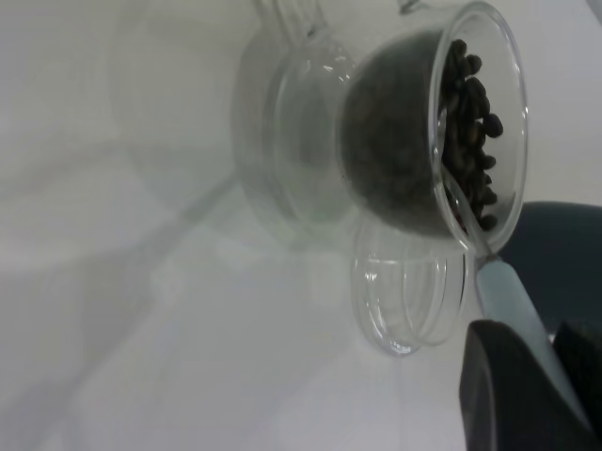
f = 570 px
[request] Let me know the depth of the spot at pixel (196, 103). Use a full sentence.
[reply] In this image, the depth of the spot at pixel (196, 103) is roughly 8.1 in.
[request] Check whether the distance from the camera to the spot at pixel (284, 77) is below 20 in.
[reply] Yes
[request] At what distance from the camera does the spot at pixel (159, 424) appear? Use a full sentence.
[reply] Relative to the camera, the spot at pixel (159, 424) sits at a depth of 7.8 in.
[request] Guess how far the spot at pixel (415, 431) is from the lens. Use a full sentence.
[reply] The z-distance from the camera to the spot at pixel (415, 431) is 13.4 in.
[request] please estimate depth for the spot at pixel (403, 377)
Use a full sentence.
[reply] Relative to the camera, the spot at pixel (403, 377) sits at a depth of 12.9 in.
[request] How far apart are the spot at pixel (159, 424) and the spot at pixel (43, 61) in real space, point to point? Use a full sentence.
[reply] The vector from the spot at pixel (159, 424) to the spot at pixel (43, 61) has a length of 4.8 in.
[request] Camera-to-spot at pixel (43, 61) range? Tell me briefly.
[reply] The depth of the spot at pixel (43, 61) is 6.5 in.
